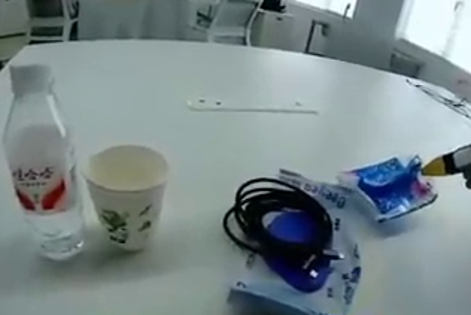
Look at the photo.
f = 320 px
### Would the blue-and-white packet located at <328, 303> need a longer hook than the blue tissue pack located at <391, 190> to pull it in to the camera?
no

### If the image were rotated by 180 degrees, would the blue-and-white packet located at <328, 303> lie to the right or left of the paper cup?
left

### From the viewpoint of someone looking out from the camera, is the blue tissue pack on their left or right?
right

### If this photo were rotated 360 degrees, which side would the blue-and-white packet located at <328, 303> be on, left or right?
right

### Sweeping your eyes across this photo in one direction, from which side, right or left, should you start so that the blue tissue pack is seen before the paper cup?
right

### Rebuilding this photo as paper cutout layers, should the blue-and-white packet located at <328, 303> be placed in front of the blue tissue pack?
yes

